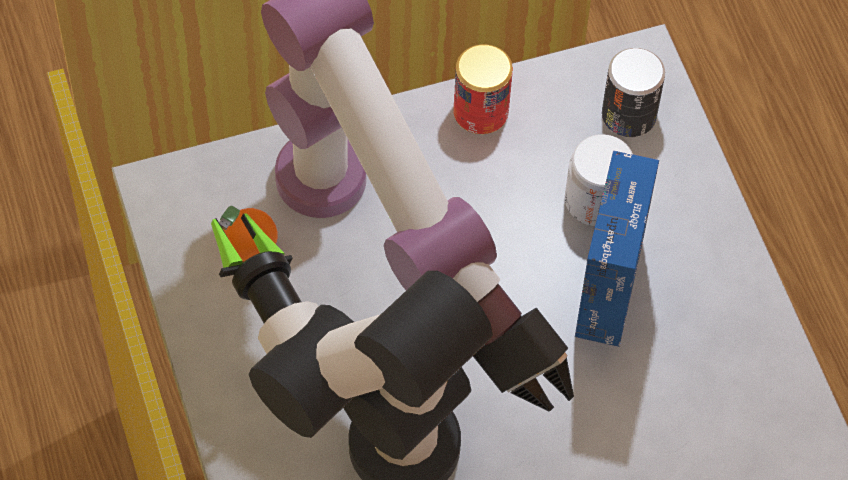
Question: For this photo, is the spot at (799, 288) or the box at (616, 248) closer to the camera?
(1) the box at (616, 248) (2) the spot at (799, 288)
Answer: (1) the box at (616, 248)

Question: Checking: how far is the can at (482, 89) from my camera right now?
(1) 3.04 m (2) 1.01 m (3) 1.76 m
Answer: (1) 3.04 m

Question: Which has the larger distance to the camera, the spot at (608, 75) or the spot at (21, 190)?
(1) the spot at (21, 190) (2) the spot at (608, 75)
Answer: (1) the spot at (21, 190)

